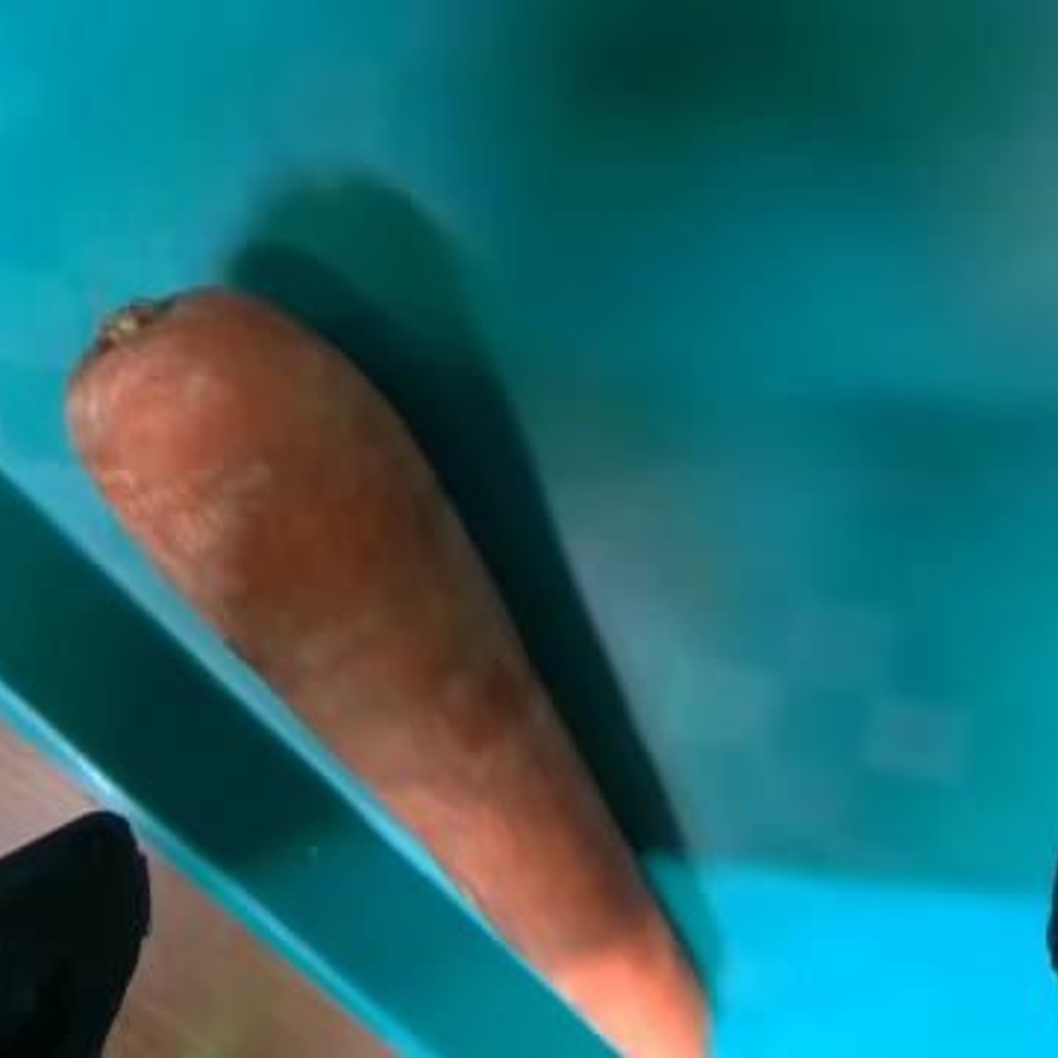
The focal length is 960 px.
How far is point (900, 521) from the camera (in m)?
0.11
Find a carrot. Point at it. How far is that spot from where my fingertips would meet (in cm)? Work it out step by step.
Where the fingertips would meet: pixel (592, 870), depth ≈ 9.5 cm
Carrot: pixel (251, 454), depth ≈ 8.6 cm
Ahead = object depth - fingertip depth = 8.6 - 9.5 = -0.9 cm
Right of the fingertips ≈ -3.1 cm
Down from the fingertips ≈ -4.1 cm
Total distance = sqrt(ahead^2 + right^2 + down^2) = sqrt((-0.9)^2 + (-3.1)^2 + (-4.1)^2) = 5.2 cm
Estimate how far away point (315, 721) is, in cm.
10.2
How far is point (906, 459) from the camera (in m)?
0.10
